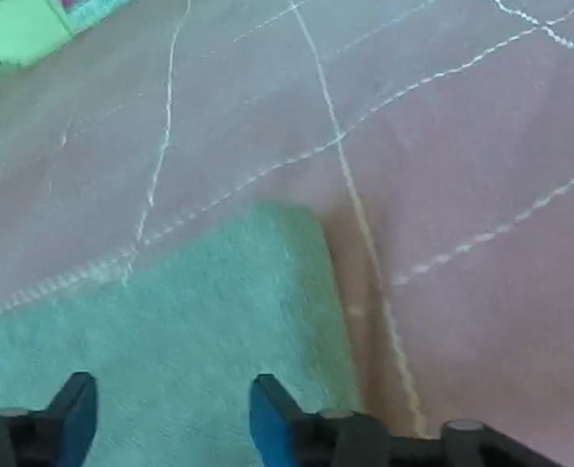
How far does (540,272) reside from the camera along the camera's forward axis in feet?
0.676

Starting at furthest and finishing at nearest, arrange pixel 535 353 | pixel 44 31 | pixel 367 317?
pixel 44 31, pixel 367 317, pixel 535 353

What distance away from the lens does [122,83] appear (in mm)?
727

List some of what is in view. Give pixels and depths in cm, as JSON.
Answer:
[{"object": "pants", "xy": [190, 316], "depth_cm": 25.2}]

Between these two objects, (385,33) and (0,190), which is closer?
(385,33)

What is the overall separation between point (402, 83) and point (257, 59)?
21.0 cm

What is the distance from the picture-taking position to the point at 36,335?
1.043ft

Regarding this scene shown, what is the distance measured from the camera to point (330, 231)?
285mm

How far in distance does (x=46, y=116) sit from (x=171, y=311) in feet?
2.228

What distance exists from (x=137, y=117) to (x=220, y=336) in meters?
0.398

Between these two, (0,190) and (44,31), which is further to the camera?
(44,31)

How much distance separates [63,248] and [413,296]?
1.022 ft

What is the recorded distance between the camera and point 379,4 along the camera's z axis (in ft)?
1.627

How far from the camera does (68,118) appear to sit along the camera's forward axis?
73.0 centimetres

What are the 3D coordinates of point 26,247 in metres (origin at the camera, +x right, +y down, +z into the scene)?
(-0.227, 0.011, 0.489)

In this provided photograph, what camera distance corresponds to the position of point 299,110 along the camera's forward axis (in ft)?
1.337

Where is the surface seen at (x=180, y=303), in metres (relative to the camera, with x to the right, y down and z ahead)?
(-0.046, 0.030, 0.255)

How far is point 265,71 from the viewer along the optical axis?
1.653 ft
